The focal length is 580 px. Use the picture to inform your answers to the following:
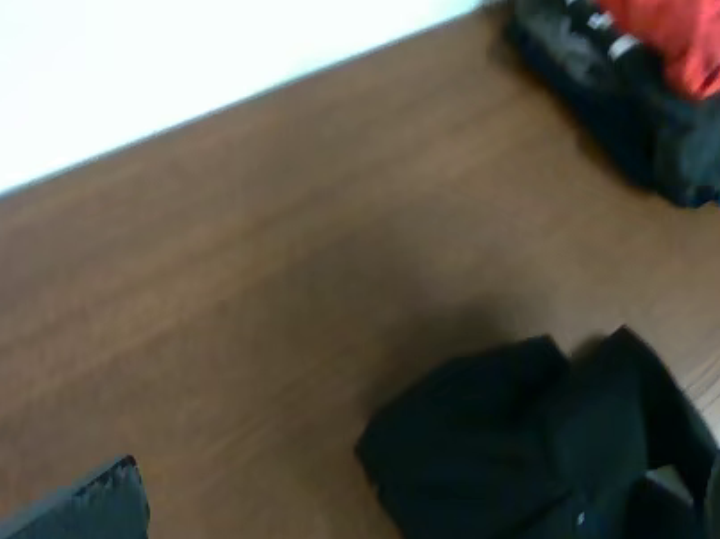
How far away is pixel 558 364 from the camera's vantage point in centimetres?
37.1

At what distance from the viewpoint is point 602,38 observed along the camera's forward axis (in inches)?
19.56

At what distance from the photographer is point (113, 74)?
40.8 centimetres

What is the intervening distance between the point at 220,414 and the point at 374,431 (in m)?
0.11

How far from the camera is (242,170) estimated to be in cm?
47.2

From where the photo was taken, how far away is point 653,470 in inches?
14.61

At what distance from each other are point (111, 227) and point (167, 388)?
128mm

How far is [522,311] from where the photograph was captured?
0.44 meters

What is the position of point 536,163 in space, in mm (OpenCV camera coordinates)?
(160, -96, 510)

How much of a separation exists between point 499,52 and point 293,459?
42.7 centimetres

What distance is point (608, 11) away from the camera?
1.628 feet

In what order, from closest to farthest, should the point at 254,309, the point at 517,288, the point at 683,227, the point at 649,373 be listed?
the point at 649,373, the point at 254,309, the point at 517,288, the point at 683,227

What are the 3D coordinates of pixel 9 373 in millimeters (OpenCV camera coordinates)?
(-217, 66, 387)

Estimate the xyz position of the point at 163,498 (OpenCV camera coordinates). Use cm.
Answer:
(-11.7, 13.9, 36.3)

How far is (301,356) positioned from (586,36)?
378 millimetres

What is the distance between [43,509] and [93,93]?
1.285 feet

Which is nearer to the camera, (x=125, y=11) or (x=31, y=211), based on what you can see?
(x=125, y=11)

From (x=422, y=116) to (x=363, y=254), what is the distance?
0.495 feet

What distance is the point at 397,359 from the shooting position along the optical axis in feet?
1.36

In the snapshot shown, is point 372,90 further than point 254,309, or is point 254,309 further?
point 372,90

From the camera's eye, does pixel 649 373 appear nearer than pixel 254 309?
Yes

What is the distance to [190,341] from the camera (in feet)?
1.33

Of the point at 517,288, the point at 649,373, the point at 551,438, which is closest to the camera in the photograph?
the point at 551,438
